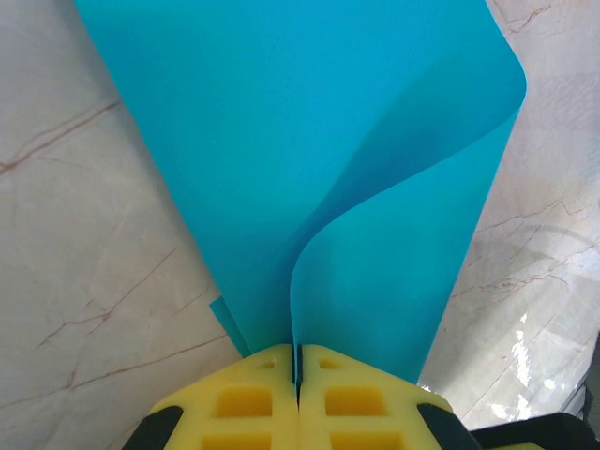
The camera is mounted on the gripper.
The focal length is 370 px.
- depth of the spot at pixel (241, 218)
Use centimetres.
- approx. 7.5 centimetres
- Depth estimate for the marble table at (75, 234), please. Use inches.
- approx. 2.4 inches
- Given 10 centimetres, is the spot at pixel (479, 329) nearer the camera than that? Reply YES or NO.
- NO
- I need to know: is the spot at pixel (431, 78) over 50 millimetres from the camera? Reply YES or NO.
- YES
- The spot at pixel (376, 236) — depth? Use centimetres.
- approx. 9.7 centimetres
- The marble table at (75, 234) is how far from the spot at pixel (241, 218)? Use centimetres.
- approx. 2.9 centimetres
